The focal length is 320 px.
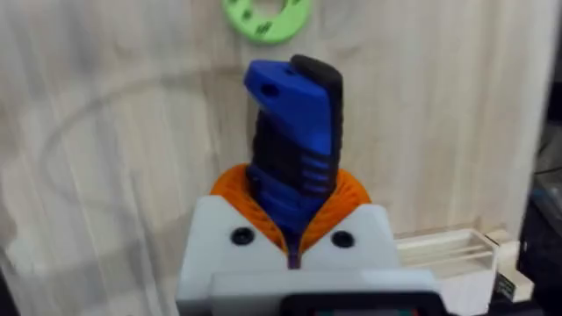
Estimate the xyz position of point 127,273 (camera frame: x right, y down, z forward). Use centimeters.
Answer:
(-19.0, 14.6, 38.8)

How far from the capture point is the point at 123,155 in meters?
0.346

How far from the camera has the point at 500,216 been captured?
0.483 m

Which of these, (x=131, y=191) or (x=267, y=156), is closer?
(x=267, y=156)

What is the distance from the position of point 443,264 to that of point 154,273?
0.381 m

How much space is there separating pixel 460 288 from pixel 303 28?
15.62 inches

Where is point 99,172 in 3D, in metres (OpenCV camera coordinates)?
(-0.199, 0.021, 0.346)

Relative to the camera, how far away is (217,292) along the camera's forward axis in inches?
4.44

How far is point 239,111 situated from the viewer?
1.174ft

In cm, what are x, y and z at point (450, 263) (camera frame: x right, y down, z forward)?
(22.7, 15.3, 44.2)

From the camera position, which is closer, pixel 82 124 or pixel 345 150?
pixel 82 124

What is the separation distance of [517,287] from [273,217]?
457mm

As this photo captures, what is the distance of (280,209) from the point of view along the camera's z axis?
0.170 metres

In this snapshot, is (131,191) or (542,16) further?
(542,16)

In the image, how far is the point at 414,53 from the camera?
0.384 metres

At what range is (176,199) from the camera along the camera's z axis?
37.2 centimetres

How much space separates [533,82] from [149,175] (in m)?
0.504

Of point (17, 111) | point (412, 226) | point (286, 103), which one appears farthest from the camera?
point (412, 226)

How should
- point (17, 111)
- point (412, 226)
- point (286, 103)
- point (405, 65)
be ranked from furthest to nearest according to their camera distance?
point (412, 226)
point (405, 65)
point (17, 111)
point (286, 103)

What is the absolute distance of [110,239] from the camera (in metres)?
0.370

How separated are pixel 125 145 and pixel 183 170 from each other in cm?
6.6

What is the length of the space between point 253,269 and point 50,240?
344 millimetres

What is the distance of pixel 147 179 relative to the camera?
358 mm
